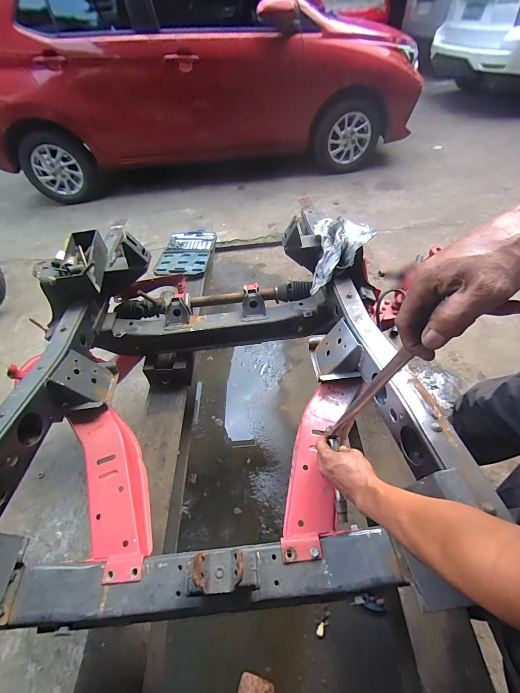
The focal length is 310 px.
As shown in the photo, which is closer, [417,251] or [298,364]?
[298,364]

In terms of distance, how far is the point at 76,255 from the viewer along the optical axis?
86.9cm

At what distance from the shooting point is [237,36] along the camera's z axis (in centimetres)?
190.6

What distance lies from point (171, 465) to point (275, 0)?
2.730 meters

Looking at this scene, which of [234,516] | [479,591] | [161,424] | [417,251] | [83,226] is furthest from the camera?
[83,226]

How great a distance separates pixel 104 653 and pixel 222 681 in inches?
15.51

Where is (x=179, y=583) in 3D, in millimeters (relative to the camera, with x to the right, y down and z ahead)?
(-136, 398, 508)

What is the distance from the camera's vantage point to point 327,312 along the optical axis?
2.965 ft

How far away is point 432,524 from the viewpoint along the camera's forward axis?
31.0 centimetres

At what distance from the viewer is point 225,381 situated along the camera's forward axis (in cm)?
147.3

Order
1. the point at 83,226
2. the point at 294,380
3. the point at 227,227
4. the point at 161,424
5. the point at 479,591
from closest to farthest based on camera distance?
the point at 479,591 < the point at 161,424 < the point at 294,380 < the point at 227,227 < the point at 83,226

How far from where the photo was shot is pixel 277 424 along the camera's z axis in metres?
1.298

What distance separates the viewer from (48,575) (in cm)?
49.6

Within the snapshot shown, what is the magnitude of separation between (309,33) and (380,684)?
3.181 metres

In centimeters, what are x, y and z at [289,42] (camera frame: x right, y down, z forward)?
(19.3, -196.0, 200.1)

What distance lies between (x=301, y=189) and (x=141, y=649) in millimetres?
2674

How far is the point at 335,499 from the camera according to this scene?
1.853ft

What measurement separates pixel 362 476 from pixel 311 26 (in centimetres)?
277.6

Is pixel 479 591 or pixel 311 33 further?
pixel 311 33

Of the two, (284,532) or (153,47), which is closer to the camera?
(284,532)

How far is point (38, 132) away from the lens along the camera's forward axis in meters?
2.065

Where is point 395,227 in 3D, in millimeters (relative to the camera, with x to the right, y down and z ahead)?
(910, -799, 2066)

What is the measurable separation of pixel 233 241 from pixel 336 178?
1.150 metres
